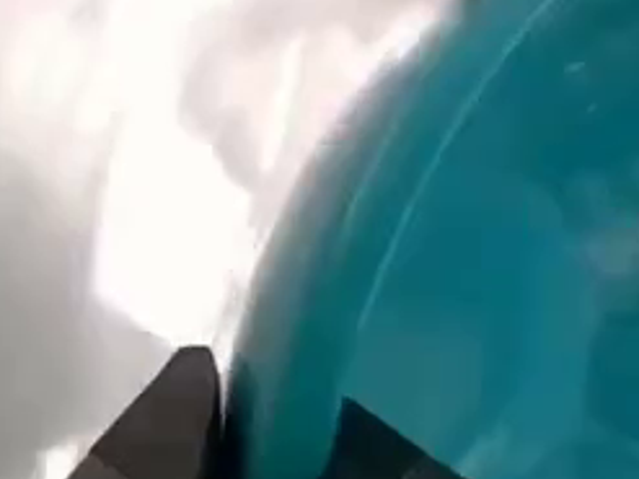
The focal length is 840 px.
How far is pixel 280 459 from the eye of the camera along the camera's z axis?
0.08 m

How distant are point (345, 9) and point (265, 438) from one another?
212mm

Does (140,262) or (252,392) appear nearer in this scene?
(252,392)

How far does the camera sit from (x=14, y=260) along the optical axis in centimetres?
13.9

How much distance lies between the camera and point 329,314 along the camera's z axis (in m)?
0.08

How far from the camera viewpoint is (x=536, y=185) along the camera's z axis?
13.3cm

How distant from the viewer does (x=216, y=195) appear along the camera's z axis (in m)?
0.20

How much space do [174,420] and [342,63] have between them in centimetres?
20.2

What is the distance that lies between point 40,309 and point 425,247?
0.07 m

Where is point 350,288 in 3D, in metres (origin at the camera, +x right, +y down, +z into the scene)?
(0.002, 0.005, 0.080)

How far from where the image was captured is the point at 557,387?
0.476 ft

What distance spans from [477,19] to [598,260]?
0.239 feet

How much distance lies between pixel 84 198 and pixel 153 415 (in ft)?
0.27

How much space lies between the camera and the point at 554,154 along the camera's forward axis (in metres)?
0.13

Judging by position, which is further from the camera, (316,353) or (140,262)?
(140,262)

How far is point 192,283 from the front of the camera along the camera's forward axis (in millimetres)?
191

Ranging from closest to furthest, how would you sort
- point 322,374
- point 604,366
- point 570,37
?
point 322,374 < point 570,37 < point 604,366

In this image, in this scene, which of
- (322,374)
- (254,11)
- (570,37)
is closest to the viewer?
(322,374)

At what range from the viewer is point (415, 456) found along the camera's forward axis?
0.08 m

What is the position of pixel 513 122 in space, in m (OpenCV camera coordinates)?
(0.026, -0.016, 0.124)

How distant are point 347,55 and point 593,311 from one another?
14.7 centimetres

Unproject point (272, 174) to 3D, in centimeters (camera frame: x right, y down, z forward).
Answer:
(-1.3, -1.7, 22.6)

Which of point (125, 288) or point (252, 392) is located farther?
point (125, 288)
